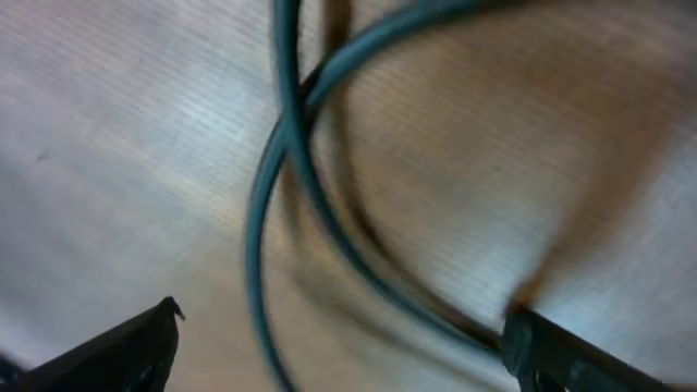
In this picture, how far from the camera is point (669, 133) (centimetres)?

6.1 centimetres

In this picture, how far from the camera is point (662, 133) (centimetres)?

6.1 centimetres

In this picture, how far from the camera is point (422, 237) (centimetres)?

9.2 centimetres

In this picture, how far from the camera is point (160, 122) (centimetres)?

10.2 centimetres

In this picture, how far from the camera is point (70, 249) (centimetres)?

16.8 centimetres

In this picture, how far from the camera is point (279, 43) (centimetres)?

7.5 centimetres

